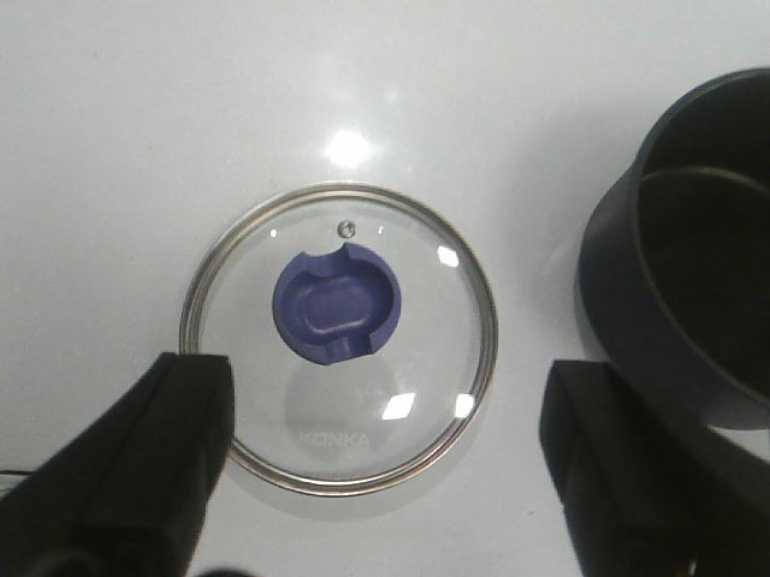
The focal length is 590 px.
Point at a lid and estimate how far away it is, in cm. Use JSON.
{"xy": [343, 299], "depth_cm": 29.1}
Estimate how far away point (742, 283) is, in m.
0.356
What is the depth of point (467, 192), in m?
0.369
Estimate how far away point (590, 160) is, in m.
0.381
